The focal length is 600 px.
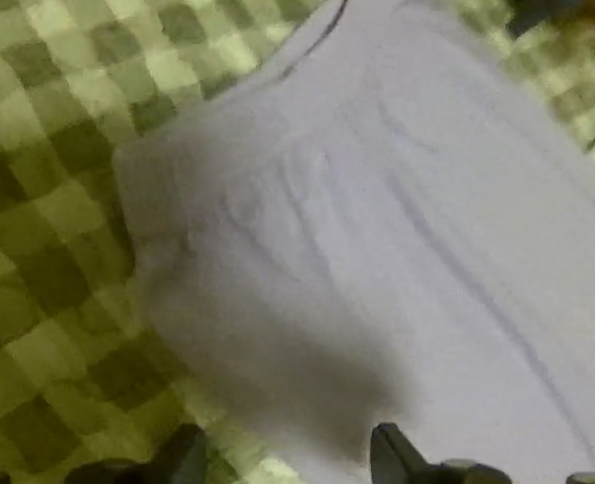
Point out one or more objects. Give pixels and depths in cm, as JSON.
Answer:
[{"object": "trousers", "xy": [416, 245], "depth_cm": 22.0}, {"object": "waistband", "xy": [214, 149], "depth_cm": 18.9}]

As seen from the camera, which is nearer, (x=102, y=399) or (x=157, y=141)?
(x=102, y=399)

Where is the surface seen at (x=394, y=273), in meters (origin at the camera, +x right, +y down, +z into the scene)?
(0.034, 0.011, 0.209)

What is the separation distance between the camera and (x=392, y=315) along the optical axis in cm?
20.1

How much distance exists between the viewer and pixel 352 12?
24.9 centimetres

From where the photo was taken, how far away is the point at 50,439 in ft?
0.469

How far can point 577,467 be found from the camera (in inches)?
8.79

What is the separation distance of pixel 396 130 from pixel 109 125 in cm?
11.3

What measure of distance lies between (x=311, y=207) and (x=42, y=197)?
0.286 feet

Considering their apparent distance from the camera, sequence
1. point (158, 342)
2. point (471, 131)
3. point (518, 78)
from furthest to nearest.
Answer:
point (518, 78) > point (471, 131) > point (158, 342)

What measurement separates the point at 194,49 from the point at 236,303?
0.324ft

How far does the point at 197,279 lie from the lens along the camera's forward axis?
0.174m

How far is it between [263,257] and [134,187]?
0.045m

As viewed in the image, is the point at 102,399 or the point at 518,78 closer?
the point at 102,399

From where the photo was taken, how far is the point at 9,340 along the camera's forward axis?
5.76 inches

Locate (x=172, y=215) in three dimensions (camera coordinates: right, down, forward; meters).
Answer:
(-0.037, -0.008, 0.177)

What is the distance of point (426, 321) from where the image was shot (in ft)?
0.681

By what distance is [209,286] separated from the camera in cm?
17.4
